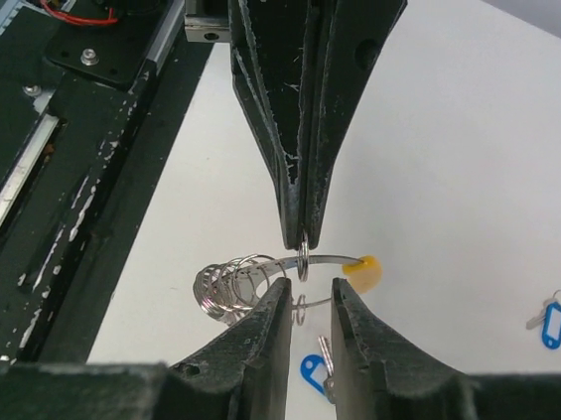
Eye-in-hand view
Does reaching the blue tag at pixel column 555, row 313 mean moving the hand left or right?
right

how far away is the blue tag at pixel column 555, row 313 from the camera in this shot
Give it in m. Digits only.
0.429

